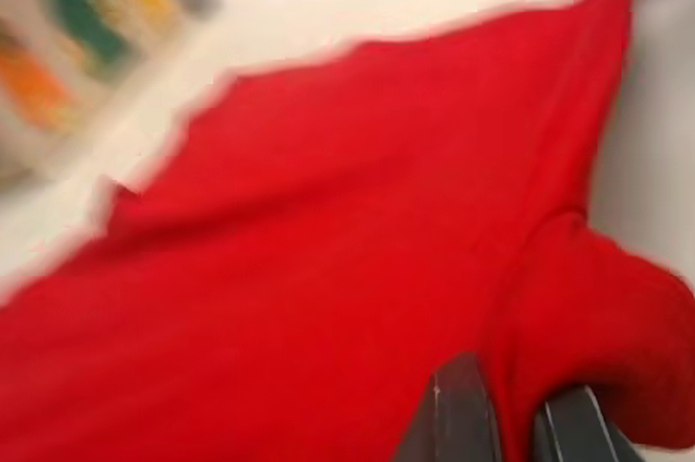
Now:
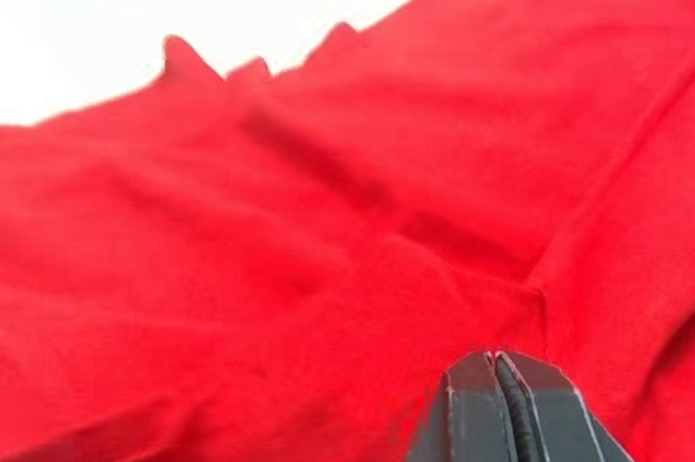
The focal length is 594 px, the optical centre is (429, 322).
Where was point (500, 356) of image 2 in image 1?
moved
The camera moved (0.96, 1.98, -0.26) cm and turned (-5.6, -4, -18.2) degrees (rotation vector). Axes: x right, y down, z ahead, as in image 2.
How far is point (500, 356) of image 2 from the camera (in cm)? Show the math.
Match in image 1: it moved, so can't triangulate
Depth by eye ~ 9.1 cm
